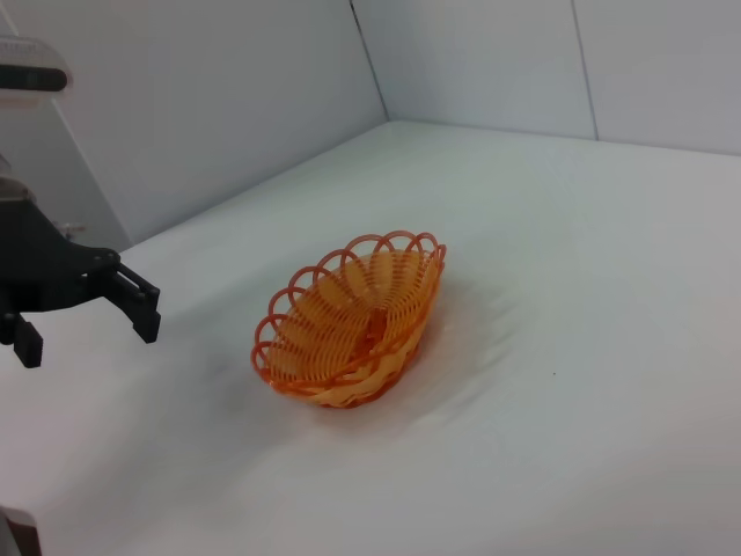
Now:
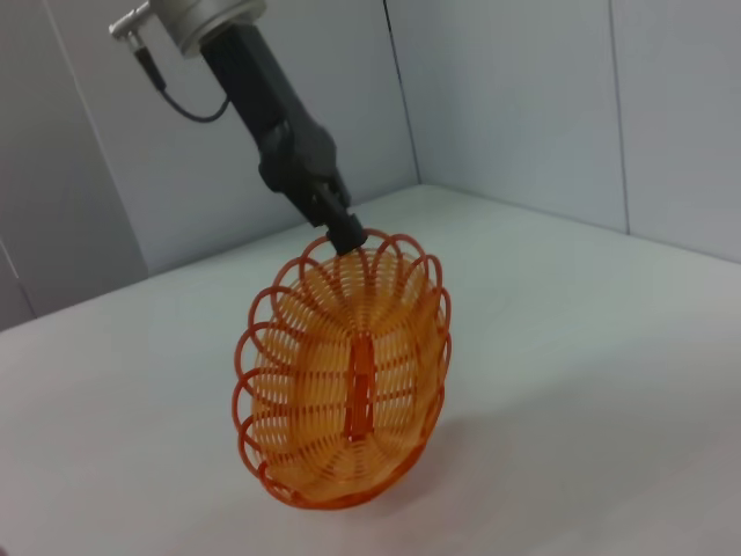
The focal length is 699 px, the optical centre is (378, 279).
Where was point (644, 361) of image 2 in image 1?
[620, 253]
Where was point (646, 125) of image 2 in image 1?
[602, 27]
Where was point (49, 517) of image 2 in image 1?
[71, 470]
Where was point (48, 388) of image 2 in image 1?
[50, 359]
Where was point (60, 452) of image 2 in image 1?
[72, 413]
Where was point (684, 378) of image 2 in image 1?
[659, 262]
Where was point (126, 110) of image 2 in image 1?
[85, 79]
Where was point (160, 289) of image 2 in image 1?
[145, 254]
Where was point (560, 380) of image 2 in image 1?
[543, 281]
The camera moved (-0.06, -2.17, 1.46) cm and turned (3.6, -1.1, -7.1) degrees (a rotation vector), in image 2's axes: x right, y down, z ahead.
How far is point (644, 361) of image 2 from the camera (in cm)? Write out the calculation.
Same point in image 1: (620, 253)
Lens distortion: small
Corrected for the turn = (620, 253) rotated by (-3.6, 1.1, 7.1) degrees = (634, 328)
Disparity in y = 328 - 361 = -33 px
Pixels from centre = 328 - 279 = 49 px
Depth = (focal length * move down - pixels from centre * move ahead) / disparity = (699 * (-2.17) - 49 * 1.46) / (-33) = (-1516.83 - 71.54) / (-33) = -1588.37 / (-33) = 48.1 cm
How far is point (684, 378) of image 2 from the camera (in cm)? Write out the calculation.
Same point in image 1: (659, 262)
Lens distortion: small
Corrected for the turn = (659, 262) rotated by (-3.6, 1.1, 7.1) degrees = (672, 342)
Disparity in y = 342 - 378 = -36 px
Pixels from centre = 342 - 279 = 63 px
Depth = (focal length * move down - pixels from centre * move ahead) / disparity = (699 * (-2.17) - 63 * 1.46) / (-36) = (-1516.83 - 91.98) / (-36) = -1608.81 / (-36) = 44.7 cm
